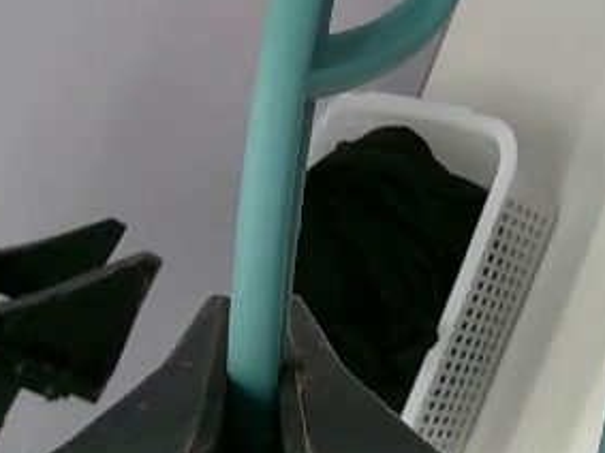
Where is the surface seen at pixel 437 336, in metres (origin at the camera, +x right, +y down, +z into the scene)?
(0.093, 0.076, 0.587)

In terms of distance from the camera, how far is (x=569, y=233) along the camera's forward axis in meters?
0.655

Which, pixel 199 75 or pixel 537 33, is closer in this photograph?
pixel 537 33

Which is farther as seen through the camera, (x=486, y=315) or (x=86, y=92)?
(x=86, y=92)

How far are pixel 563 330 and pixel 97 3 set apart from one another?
1.614 ft

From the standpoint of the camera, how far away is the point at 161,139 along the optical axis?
822 mm

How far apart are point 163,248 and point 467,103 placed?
333mm

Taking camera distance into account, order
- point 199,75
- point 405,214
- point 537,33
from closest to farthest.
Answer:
point 405,214 < point 537,33 < point 199,75

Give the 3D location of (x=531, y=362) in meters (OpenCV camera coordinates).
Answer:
(0.175, 0.103, 0.649)

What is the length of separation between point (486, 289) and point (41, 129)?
0.424 m

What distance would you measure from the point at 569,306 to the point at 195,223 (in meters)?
0.389

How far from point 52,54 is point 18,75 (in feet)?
0.119

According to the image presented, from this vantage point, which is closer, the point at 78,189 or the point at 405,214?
the point at 405,214

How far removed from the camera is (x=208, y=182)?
857 mm

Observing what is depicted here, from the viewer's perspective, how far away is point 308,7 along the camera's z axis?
3.91 inches

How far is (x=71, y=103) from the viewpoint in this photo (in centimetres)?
76.9

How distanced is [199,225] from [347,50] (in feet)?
2.522

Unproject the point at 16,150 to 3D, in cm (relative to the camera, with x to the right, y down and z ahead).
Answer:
(-26.2, -7.0, 75.5)

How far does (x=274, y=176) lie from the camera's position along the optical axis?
0.101 m

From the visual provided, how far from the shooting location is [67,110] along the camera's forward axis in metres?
0.769

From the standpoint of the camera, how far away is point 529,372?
648 mm

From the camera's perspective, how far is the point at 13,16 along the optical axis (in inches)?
28.54

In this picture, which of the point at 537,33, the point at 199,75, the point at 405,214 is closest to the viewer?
the point at 405,214
